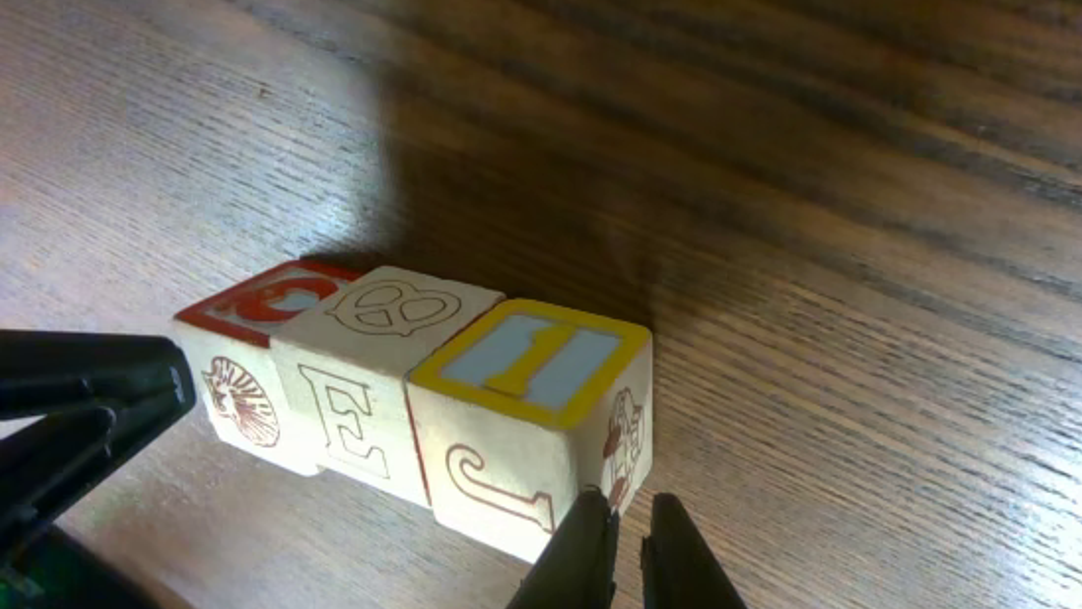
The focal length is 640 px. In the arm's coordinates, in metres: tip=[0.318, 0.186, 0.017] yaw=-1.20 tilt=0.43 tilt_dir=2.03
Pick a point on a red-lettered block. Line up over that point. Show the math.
Red-lettered block: pixel (225, 328)
Where the gripper would land: (687, 421)
Offset right in the image ≈ -0.083 m
Offset up in the image ≈ 0.014 m
Image right, in the arm's axes = (cos(yaw), sin(yaw)) = (cos(-1.20), sin(-1.20)) = (0.362, -0.932)
Image up, in the arm's axes = (-sin(yaw), cos(yaw)) = (0.932, 0.362)
Move = offset right * image right + offset up * image up = -0.083 * (0.362, -0.932) + 0.014 * (0.932, 0.362) = (-0.017, 0.082) m
Target = tip + move = (0.318, 0.186) + (-0.017, 0.082) = (0.301, 0.268) m
Length of the move = sqrt((-0.017)^2 + 0.082^2) = 0.084 m
Lined up before moving (within 0.02 m)? 0.084 >= 0.02, so no
